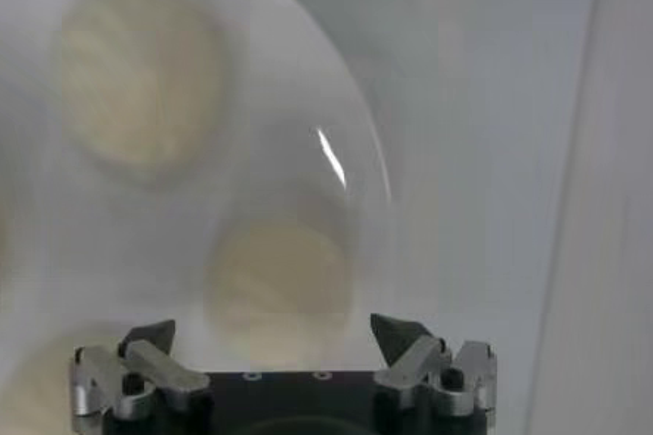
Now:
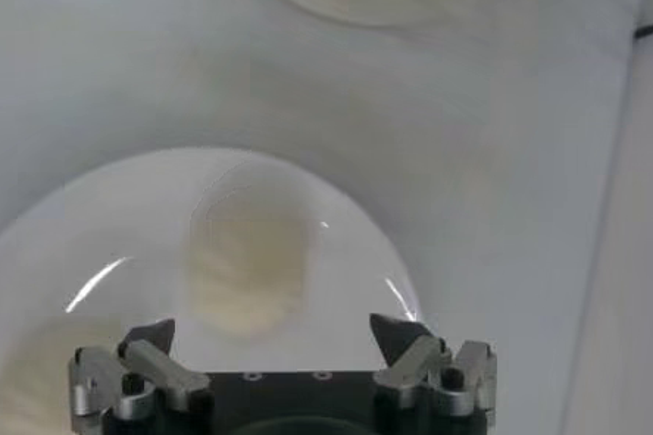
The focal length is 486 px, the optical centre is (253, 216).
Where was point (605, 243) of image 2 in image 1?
[593, 76]
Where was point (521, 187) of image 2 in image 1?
[495, 3]
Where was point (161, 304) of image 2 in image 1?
[28, 129]
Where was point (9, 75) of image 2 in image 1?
out of view
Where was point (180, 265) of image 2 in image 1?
[51, 76]
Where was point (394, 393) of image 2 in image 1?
on the gripper
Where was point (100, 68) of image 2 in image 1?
out of view
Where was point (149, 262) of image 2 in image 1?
[5, 69]
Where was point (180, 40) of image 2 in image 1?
out of view
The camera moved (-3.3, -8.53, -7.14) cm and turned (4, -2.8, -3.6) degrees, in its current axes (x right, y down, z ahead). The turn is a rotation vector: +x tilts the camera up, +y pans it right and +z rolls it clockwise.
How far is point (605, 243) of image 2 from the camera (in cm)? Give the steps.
Match in image 1: (593, 76)
Lens distortion: small
Corrected for the turn = (593, 76) rotated by (-4, 2.8, 3.6) degrees = (631, 130)
Shift in y = 130 - 243 = -113 px
Pixels from centre = 130 - 216 = -86 px
Depth = (focal length * move down - pixels from centre * move ahead) / shift = (486 * (-8.53) - (-86) * (-7.14)) / (-113) = (-4145.58 - 614.04) / (-113) = -4759.62 / (-113) = 42.1 cm
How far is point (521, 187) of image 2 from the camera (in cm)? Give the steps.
Match in image 1: (495, 3)
Lens distortion: small
Corrected for the turn = (495, 3) rotated by (-4, 2.8, 3.6) degrees = (530, 53)
Shift in y = 53 - 187 = -134 px
Pixels from centre = 53 - 216 = -163 px
Depth = (focal length * move down - pixels from centre * move ahead) / shift = (486 * (-8.53) - (-163) * (-7.14)) / (-134) = (-4145.58 - 1163.82) / (-134) = -5309.4 / (-134) = 39.6 cm
